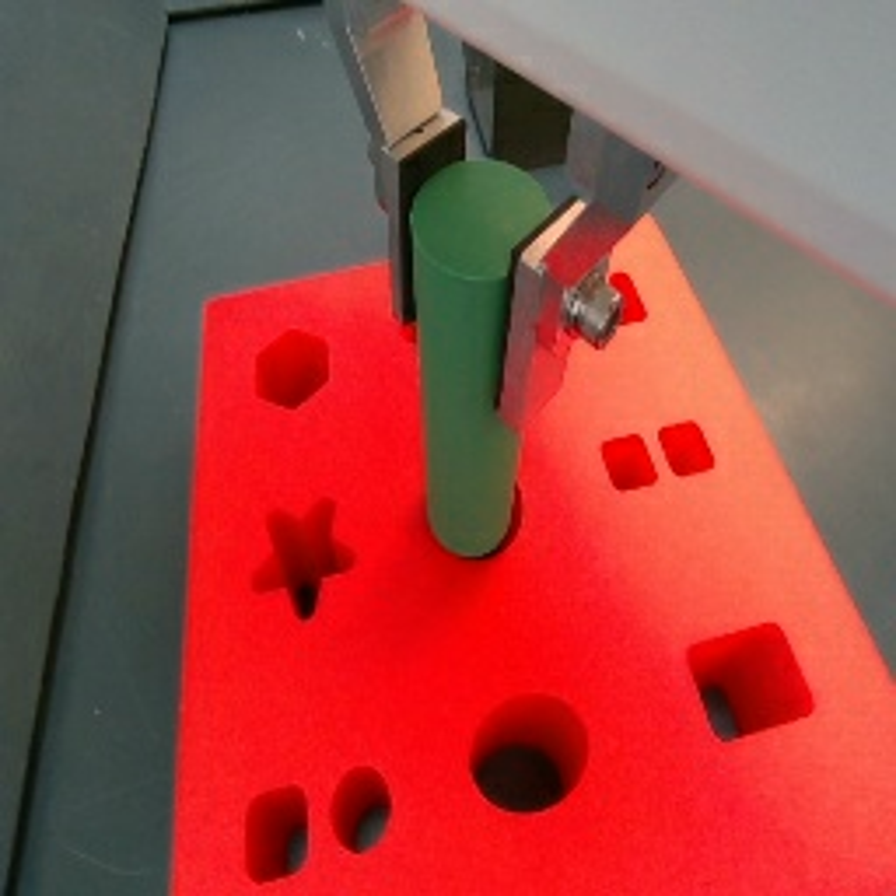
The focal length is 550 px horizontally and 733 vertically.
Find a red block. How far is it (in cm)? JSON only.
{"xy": [666, 680], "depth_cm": 17.8}
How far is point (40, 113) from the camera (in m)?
0.336
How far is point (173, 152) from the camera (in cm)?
40.8
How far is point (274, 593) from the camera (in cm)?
19.5
